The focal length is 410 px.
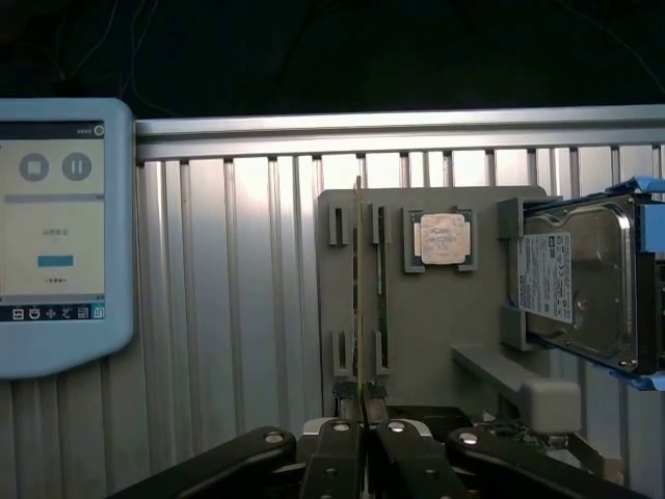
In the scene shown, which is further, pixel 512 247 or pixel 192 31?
pixel 192 31

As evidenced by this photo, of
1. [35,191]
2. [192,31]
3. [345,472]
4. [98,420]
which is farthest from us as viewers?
[192,31]

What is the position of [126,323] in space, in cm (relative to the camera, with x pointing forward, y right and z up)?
(33.1, -16.7, -5.6)

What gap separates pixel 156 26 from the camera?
1.196 m

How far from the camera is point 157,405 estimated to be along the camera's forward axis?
36.7cm

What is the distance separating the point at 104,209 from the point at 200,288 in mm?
102

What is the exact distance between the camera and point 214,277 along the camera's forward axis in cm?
36.9

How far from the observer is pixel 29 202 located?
334 mm

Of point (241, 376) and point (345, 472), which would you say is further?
point (241, 376)

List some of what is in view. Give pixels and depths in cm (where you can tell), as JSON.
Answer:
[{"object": "ram", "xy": [358, 282]}, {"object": "touchscreen pendant", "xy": [56, 230], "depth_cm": 33.4}, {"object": "square silver processor chip", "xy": [442, 239], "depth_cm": 35.3}, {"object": "hard drive", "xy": [582, 276], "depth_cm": 26.0}, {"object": "holder", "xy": [436, 332], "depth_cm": 36.7}]

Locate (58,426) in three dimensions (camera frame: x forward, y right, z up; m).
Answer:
(0.365, -0.246, -0.155)

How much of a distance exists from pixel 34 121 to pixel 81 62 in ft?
3.620

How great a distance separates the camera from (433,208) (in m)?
0.366

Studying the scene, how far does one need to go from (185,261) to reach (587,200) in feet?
1.045

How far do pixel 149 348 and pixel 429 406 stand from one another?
25.2 cm

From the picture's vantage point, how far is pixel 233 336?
0.369m

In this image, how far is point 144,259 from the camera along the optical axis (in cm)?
36.9

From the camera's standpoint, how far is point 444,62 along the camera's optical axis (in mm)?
1186
